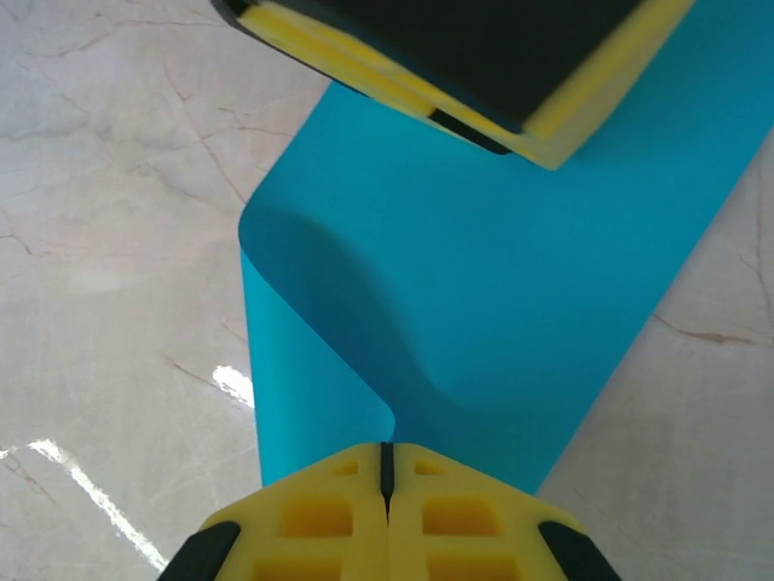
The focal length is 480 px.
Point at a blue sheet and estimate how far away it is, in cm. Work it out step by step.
Location: (450, 295)
Endpoints: (245, 279), (698, 238)
Apparent size = sqrt((698 - 245)**2 + (279 - 238)**2) = 455 px
Physical size ~ 10.8 cm
Depth = focal length * physical size / apparent size = 480 * 10.8 / 455 = 11.4 cm
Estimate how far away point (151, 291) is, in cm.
14.2
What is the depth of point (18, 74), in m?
0.166
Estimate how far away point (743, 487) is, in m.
0.092
